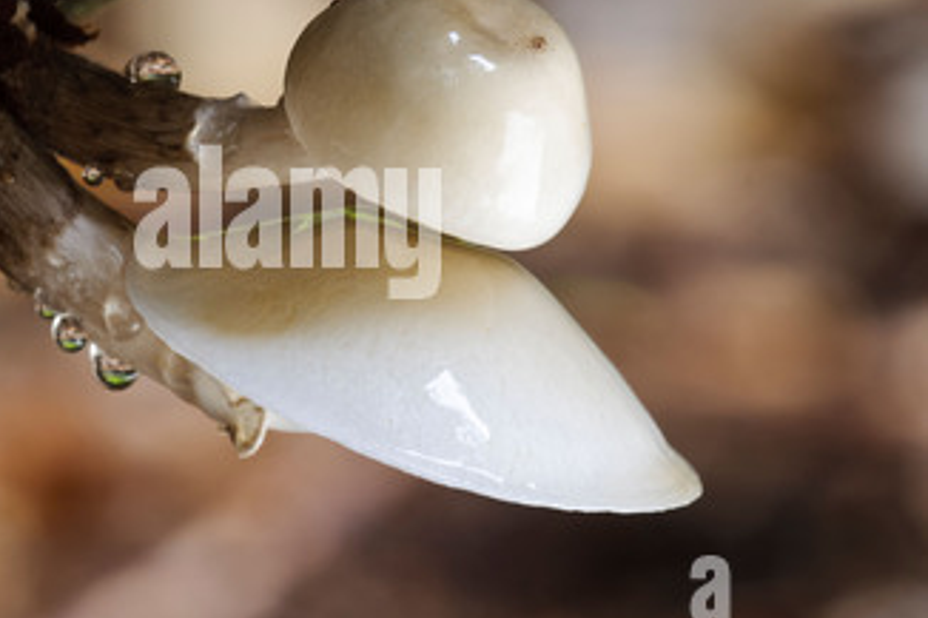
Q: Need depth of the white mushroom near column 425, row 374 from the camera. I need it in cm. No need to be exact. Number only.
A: 11
